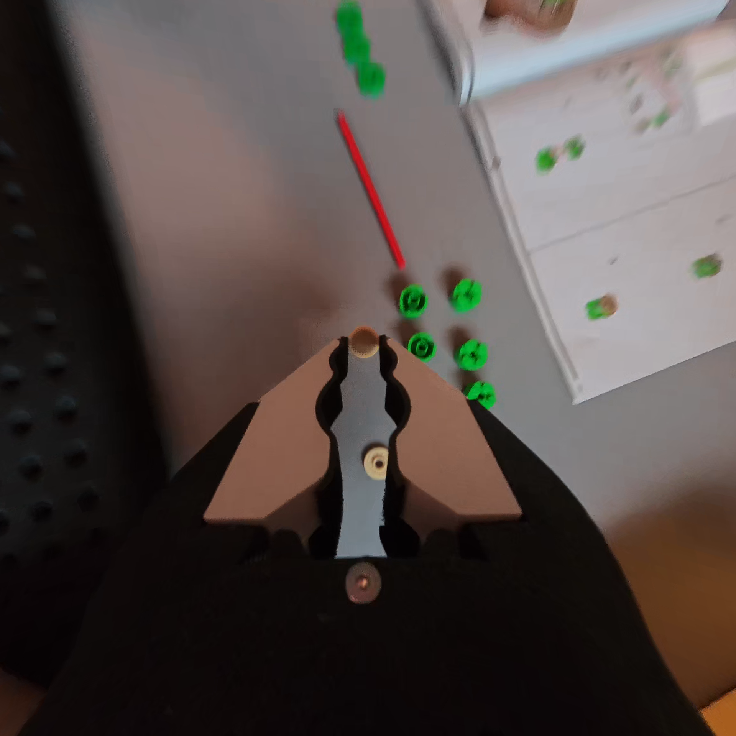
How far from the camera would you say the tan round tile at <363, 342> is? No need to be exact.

Approximately 0.15 m.

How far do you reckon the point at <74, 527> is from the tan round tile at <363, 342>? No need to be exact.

The distance is about 0.17 m.

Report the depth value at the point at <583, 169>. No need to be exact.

About 0.19 m from the camera.

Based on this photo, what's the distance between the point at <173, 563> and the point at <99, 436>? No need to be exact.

Estimated: 0.14 m.

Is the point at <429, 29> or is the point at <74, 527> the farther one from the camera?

The point at <429, 29> is deeper.

